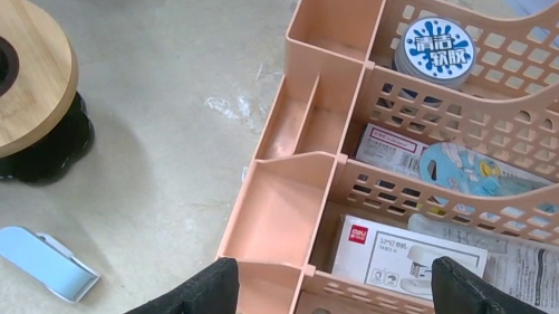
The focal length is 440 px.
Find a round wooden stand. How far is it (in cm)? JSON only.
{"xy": [21, 121], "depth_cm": 26.9}
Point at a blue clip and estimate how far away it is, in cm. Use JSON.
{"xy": [38, 255], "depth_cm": 29.6}
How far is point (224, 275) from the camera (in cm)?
13.3
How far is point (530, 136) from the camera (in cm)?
36.3
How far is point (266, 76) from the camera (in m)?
0.410
